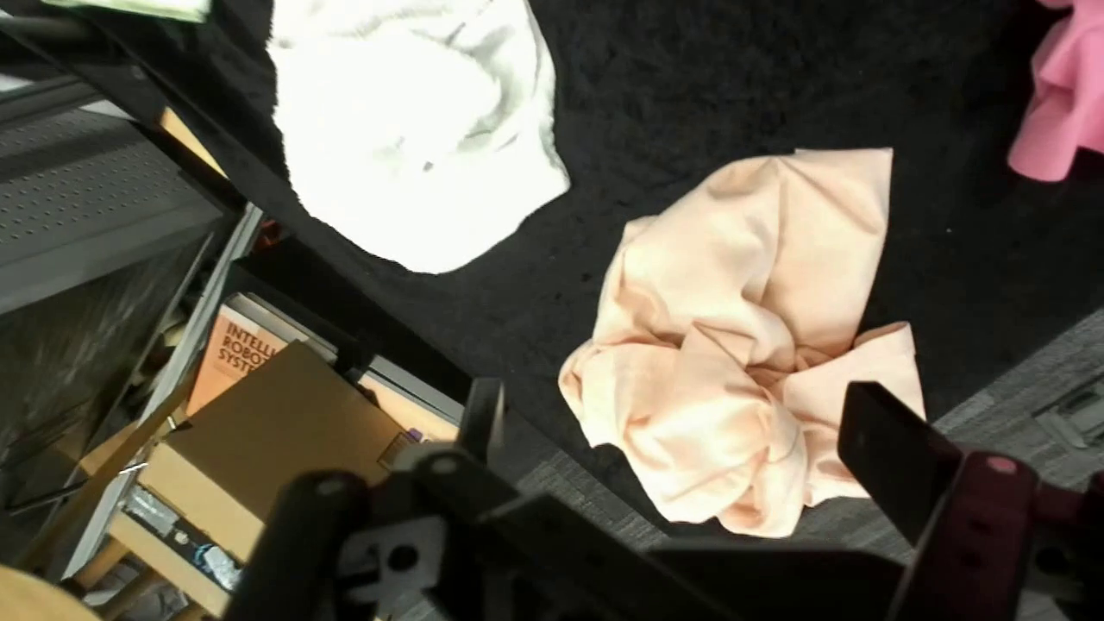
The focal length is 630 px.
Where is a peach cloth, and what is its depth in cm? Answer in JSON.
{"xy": [707, 376], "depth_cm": 36.2}
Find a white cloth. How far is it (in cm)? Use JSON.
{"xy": [416, 78], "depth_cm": 34.3}
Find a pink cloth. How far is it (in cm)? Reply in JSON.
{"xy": [1063, 122], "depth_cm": 29.2}
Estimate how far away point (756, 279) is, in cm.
36.0
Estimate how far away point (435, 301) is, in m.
0.47
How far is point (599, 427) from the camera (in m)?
0.43
